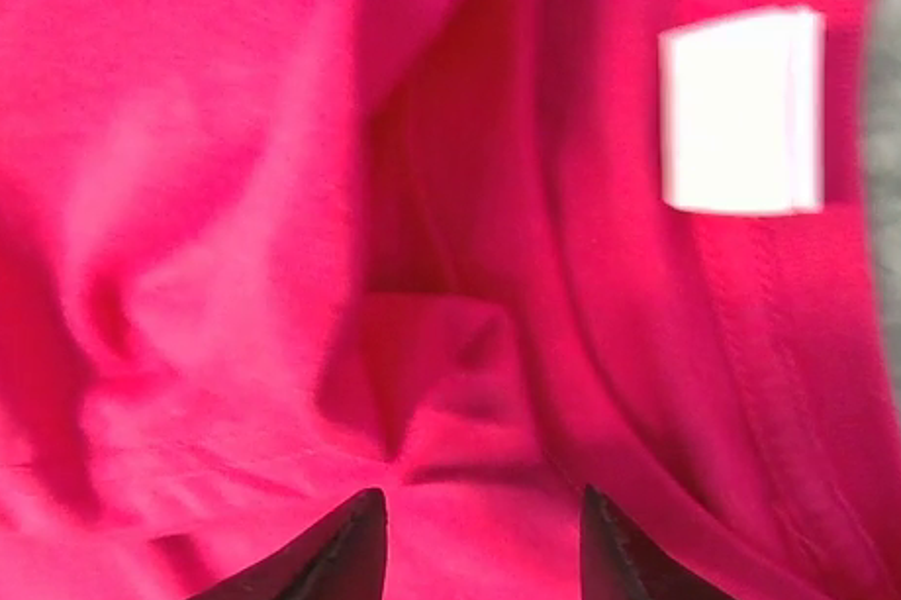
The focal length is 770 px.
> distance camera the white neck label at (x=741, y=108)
10.8 cm
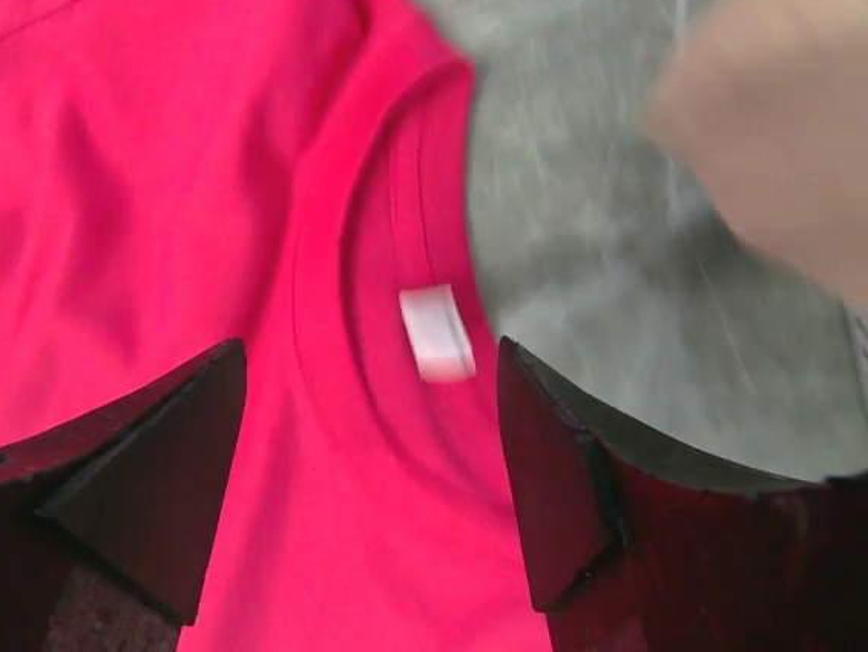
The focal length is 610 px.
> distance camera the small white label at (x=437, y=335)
21.9 cm
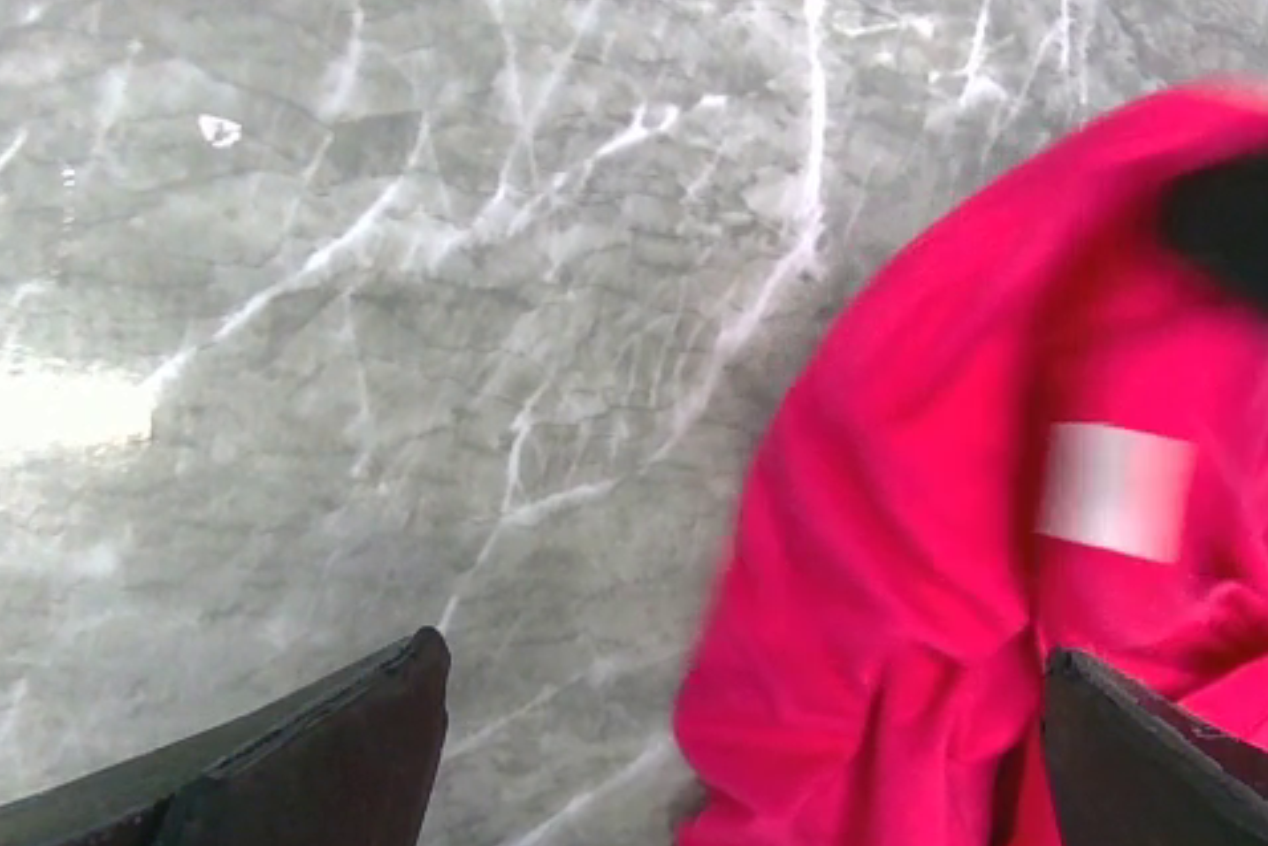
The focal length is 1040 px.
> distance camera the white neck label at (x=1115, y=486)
23.9 cm
